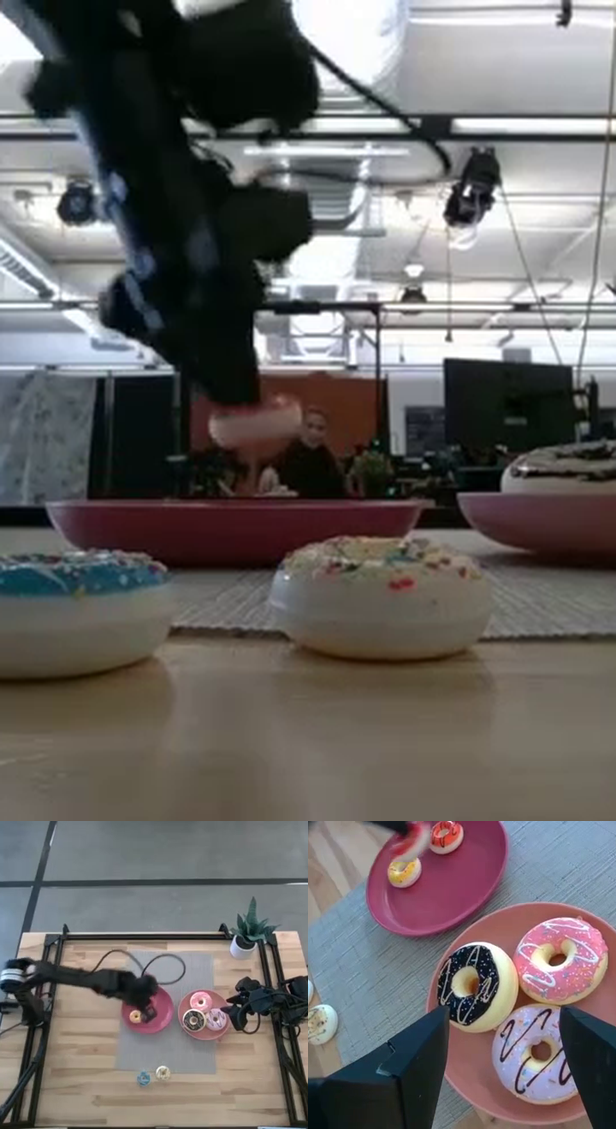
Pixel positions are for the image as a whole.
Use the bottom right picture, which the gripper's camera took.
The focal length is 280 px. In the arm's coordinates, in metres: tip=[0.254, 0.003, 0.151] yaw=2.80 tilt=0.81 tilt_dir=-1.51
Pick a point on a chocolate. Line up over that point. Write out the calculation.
Chocolate: at (472, 988)
Going straight down, the gripper lands at: (564, 1055)
Offset right in the image ≈ -0.069 m
Offset up in the image ≈ 0.058 m
Image right, in the arm's axes = (cos(yaw), sin(yaw)) = (cos(2.80), sin(2.80)) = (-0.942, 0.335)
Image up, in the arm's axes = (-sin(yaw), cos(yaw)) = (-0.335, -0.942)
Move = offset right × image right + offset up × image up = -0.069 × (-0.942, 0.335) + 0.058 × (-0.335, -0.942) = (0.046, -0.078) m
Goal = tip + move = (0.254, 0.003) + (0.046, -0.078) = (0.300, -0.075) m
Distance to move = √(0.046² + (-0.078)²) = 0.091 m
Lined up before moving (within 0.02 m)? 0.091 ≥ 0.02, so no
